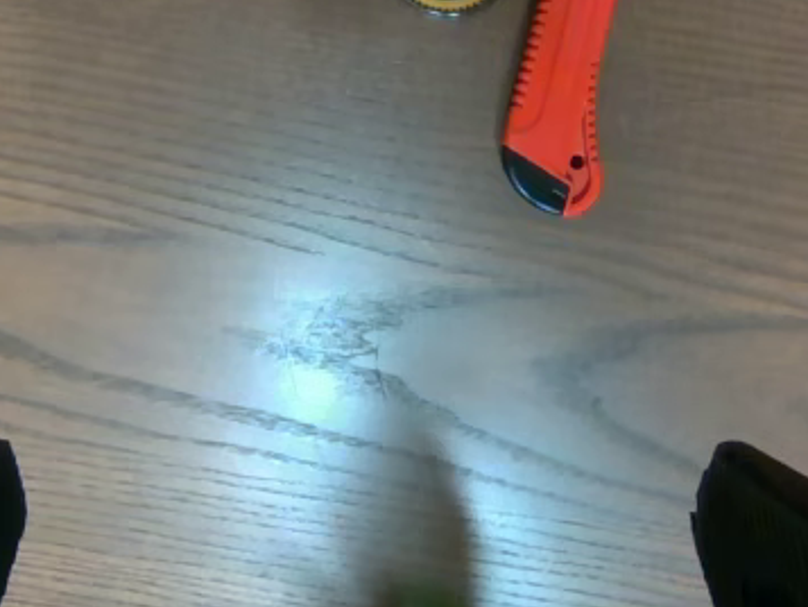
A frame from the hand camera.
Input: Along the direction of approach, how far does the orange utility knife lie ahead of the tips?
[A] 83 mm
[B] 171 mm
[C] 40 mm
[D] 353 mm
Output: [B]
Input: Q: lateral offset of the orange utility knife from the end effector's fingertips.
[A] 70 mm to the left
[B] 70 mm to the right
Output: [B]
